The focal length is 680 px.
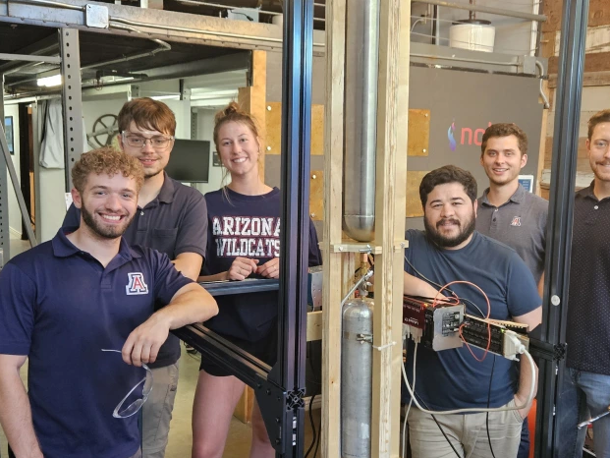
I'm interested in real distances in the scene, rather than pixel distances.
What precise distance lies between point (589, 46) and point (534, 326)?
313cm

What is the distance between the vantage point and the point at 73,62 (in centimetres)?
326

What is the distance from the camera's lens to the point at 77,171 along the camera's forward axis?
1.80 meters

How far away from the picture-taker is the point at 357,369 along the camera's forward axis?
143cm

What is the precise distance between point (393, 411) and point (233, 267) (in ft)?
3.36

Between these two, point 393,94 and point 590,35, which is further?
point 590,35

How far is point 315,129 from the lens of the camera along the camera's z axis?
4099 millimetres

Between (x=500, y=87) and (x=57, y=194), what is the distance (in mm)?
6247

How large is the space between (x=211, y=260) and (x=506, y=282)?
108 centimetres

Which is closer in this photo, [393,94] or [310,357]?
[393,94]

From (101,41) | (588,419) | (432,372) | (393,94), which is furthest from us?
(101,41)

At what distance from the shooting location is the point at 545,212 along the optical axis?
2806mm

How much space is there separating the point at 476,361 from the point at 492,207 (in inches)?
34.3

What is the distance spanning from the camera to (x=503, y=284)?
2150mm

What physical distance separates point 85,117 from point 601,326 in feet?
25.3

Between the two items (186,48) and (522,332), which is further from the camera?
(186,48)

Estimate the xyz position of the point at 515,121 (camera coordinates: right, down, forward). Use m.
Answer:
(1.57, -0.80, 4.99)

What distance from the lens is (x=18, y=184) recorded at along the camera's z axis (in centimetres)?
333

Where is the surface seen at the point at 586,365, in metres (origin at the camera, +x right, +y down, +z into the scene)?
(1.05, 0.51, 2.47)

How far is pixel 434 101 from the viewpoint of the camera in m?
4.67

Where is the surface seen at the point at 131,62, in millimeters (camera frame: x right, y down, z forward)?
(-1261, -1215, 5115)

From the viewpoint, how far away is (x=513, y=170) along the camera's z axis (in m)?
2.76

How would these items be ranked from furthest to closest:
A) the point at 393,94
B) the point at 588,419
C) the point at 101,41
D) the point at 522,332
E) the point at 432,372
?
the point at 101,41, the point at 588,419, the point at 432,372, the point at 522,332, the point at 393,94
